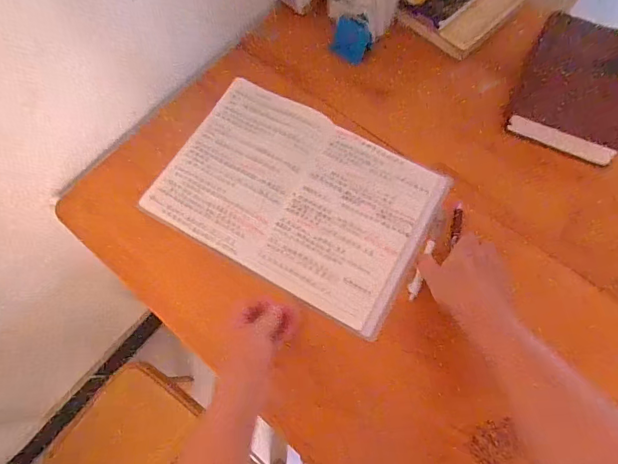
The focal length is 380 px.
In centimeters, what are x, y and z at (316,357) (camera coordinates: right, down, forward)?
(1.0, 15.8, 47.5)

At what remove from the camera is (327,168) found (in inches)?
21.49

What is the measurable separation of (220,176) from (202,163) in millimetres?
36

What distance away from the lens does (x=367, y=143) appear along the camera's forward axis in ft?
1.841

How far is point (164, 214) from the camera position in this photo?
523mm

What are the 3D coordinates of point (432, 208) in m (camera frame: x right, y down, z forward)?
(0.171, -0.032, 0.523)

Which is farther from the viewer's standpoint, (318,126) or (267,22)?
(267,22)

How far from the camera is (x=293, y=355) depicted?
47.2 centimetres

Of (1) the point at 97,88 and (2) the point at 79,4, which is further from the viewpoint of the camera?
(1) the point at 97,88

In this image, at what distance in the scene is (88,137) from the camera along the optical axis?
54.8 centimetres

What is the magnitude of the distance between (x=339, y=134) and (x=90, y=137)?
1.194 feet

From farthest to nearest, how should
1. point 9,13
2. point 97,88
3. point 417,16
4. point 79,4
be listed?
point 417,16, point 97,88, point 79,4, point 9,13

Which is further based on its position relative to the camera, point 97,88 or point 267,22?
point 267,22

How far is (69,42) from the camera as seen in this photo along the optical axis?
49.0cm

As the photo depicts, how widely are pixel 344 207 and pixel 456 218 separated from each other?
0.152 m

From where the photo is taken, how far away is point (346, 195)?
535 millimetres

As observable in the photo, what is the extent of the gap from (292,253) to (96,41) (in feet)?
1.295

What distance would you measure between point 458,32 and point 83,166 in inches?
24.36

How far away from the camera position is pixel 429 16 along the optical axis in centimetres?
60.2

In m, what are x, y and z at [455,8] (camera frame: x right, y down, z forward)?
(0.237, -0.360, 0.610)

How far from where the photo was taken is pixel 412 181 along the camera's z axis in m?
0.540

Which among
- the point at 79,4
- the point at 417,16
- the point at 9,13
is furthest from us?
the point at 417,16

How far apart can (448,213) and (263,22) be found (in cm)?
43.2
